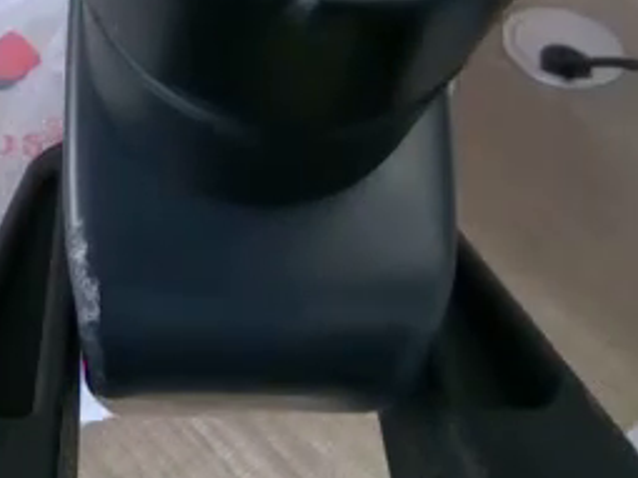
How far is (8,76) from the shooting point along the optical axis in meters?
0.344

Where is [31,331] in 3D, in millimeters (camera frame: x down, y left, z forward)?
(11, 33, 92)

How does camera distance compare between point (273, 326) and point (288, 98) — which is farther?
point (273, 326)

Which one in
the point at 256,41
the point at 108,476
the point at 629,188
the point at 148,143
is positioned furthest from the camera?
the point at 629,188

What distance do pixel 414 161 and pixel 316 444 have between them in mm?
217

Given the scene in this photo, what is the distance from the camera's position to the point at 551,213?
1.249 feet

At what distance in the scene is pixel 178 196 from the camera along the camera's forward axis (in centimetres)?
7.8

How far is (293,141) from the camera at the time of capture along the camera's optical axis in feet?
0.210

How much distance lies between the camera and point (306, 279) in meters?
0.081

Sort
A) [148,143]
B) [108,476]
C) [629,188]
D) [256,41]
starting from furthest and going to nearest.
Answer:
[629,188] > [108,476] > [148,143] > [256,41]

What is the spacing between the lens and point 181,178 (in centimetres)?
7.5

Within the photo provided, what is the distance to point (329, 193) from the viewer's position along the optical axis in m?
0.079

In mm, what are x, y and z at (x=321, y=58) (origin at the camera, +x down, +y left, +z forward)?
(-11, 0, 53)

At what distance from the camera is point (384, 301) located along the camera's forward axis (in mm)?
83

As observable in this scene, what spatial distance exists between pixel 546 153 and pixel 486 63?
0.213ft

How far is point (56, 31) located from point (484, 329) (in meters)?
0.306

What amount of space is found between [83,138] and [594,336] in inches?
11.68

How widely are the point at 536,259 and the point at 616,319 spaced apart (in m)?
0.037

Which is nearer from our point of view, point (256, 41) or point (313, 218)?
point (256, 41)

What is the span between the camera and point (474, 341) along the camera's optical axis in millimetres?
99

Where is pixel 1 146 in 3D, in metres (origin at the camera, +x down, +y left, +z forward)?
(-0.040, 0.135, 0.332)
